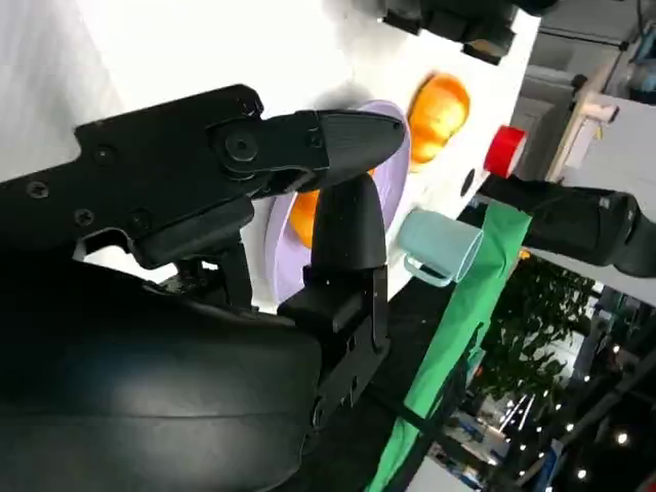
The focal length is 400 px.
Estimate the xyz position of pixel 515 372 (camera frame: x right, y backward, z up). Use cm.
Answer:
(173.2, -370.5, -114.0)

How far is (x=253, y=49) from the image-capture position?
0.220m

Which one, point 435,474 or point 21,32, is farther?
point 435,474

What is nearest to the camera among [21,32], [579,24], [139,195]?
[139,195]

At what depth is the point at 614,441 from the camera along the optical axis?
3926 millimetres

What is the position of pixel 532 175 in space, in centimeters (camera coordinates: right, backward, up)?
(86.9, -170.1, 31.6)

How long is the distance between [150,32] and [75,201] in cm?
14.3

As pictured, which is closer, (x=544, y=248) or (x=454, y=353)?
(x=454, y=353)

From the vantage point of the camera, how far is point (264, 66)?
232 mm

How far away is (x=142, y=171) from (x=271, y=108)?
19.5 centimetres

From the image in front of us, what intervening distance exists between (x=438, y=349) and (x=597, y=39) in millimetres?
1439

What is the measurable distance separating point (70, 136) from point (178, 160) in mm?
125

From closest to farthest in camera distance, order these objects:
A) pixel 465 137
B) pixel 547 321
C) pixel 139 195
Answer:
pixel 139 195
pixel 465 137
pixel 547 321

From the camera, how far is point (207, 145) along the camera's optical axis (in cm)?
7.7

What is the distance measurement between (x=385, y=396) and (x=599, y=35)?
161.2 centimetres

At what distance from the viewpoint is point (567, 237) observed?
1.256m

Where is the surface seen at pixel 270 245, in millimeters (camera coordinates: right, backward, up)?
(-41, -285, 3)

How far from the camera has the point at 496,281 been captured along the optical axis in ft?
3.454

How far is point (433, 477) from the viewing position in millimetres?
2086

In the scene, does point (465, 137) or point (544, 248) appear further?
point (544, 248)

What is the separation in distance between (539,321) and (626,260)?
2.729m

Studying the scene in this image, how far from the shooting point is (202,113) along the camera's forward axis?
0.077 meters

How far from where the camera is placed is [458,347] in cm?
97.1
